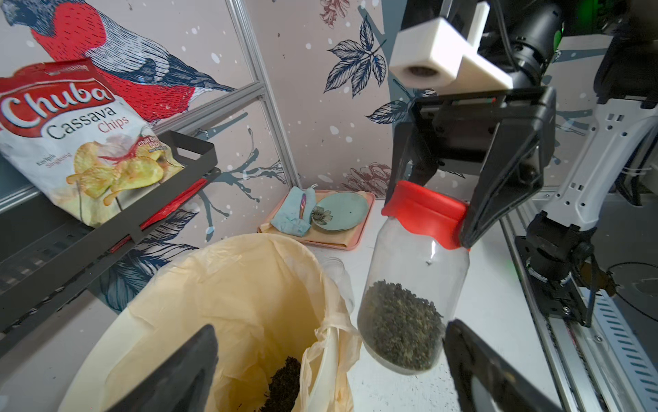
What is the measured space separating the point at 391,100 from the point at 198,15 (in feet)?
1.841

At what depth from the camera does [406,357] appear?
170mm

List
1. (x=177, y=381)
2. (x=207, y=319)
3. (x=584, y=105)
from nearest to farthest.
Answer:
(x=177, y=381), (x=207, y=319), (x=584, y=105)

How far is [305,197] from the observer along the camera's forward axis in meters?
0.916

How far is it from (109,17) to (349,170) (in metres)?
0.708

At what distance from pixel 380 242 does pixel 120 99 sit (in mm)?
489

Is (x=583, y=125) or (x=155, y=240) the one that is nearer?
(x=155, y=240)

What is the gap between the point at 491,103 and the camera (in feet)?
0.534

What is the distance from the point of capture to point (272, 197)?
0.900 m

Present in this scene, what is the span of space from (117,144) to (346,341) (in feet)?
1.427

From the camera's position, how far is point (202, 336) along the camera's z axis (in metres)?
0.084

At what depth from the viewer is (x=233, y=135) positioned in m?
0.718

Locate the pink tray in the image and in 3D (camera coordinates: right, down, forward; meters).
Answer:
(356, 238), at (0.087, 0.106, 0.704)

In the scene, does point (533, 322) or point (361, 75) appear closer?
point (533, 322)

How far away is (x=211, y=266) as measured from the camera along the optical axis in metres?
0.334

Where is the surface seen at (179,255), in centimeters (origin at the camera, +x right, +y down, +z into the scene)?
(-36.6, 12.6, 57.3)

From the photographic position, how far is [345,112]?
30.28 inches

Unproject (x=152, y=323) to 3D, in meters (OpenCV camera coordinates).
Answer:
(-0.222, 0.144, 0.292)
